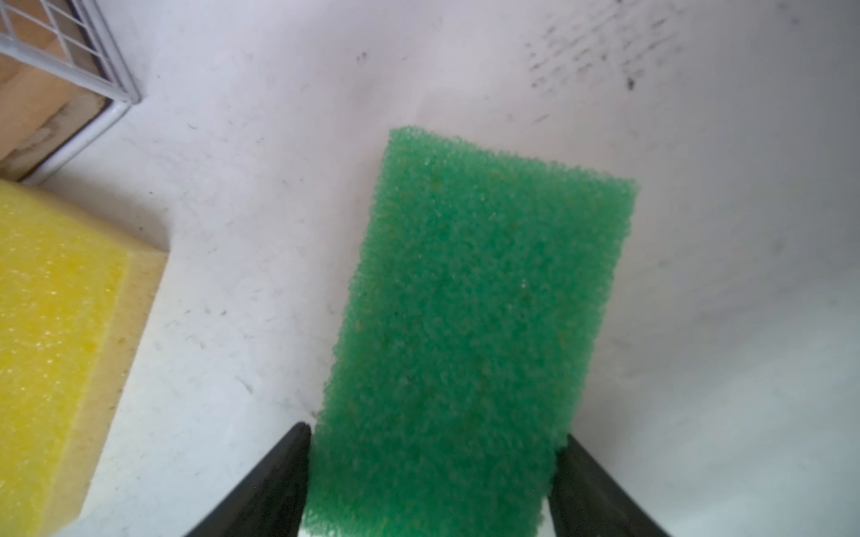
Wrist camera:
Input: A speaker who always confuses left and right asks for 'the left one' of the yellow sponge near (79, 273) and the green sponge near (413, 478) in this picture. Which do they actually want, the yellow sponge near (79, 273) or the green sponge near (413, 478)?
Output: the green sponge
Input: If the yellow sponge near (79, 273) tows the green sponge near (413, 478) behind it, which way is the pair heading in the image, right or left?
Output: left
